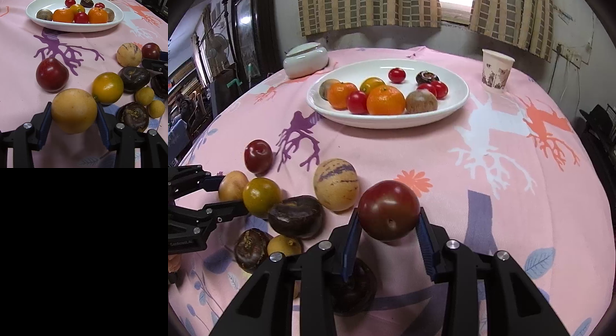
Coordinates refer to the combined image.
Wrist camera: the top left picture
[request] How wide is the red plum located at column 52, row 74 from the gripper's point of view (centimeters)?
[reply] 3.9 cm
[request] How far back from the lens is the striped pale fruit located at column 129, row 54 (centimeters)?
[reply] 15.1 cm
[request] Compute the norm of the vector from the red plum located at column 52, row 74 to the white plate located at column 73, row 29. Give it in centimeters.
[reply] 11.1 cm
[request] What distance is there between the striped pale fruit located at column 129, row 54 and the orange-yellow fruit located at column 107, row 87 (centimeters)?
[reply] 7.2 cm
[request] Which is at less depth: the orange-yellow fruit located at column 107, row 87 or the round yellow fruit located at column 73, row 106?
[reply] The round yellow fruit
